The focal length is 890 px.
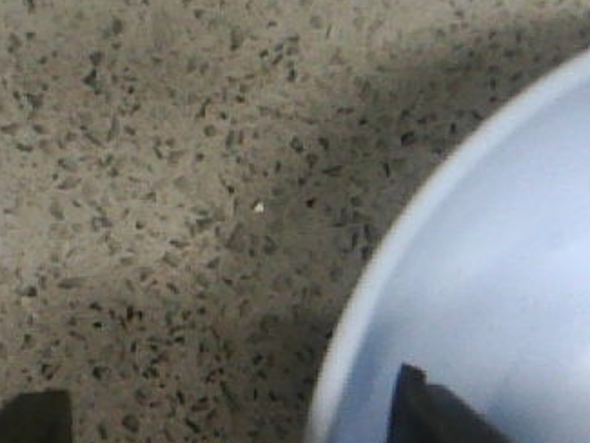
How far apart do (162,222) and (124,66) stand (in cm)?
2.8

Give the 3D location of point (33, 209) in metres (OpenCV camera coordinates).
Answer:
(-0.045, -0.002, 0.151)

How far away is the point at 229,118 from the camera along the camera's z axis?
157 millimetres

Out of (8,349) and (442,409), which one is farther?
(8,349)

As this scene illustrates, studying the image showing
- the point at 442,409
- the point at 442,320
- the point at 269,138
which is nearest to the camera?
the point at 442,409

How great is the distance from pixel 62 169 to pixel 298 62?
0.046 m

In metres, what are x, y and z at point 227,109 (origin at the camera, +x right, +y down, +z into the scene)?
(-0.012, -0.020, 0.157)

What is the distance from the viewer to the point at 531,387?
0.159 meters

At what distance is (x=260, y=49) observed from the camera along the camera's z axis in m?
0.159

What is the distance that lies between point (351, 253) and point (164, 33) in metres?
0.051

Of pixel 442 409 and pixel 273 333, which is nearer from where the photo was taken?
pixel 442 409

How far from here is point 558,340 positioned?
0.159m

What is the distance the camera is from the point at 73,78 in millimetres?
154

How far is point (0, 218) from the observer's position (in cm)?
15.0

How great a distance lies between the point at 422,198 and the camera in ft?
0.337

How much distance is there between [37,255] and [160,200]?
0.91 inches

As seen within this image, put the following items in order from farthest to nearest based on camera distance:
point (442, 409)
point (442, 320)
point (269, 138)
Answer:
point (269, 138) > point (442, 320) > point (442, 409)

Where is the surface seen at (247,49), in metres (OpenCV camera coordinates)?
(-0.008, -0.030, 0.159)

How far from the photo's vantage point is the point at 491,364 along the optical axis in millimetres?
153

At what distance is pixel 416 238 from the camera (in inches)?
4.13
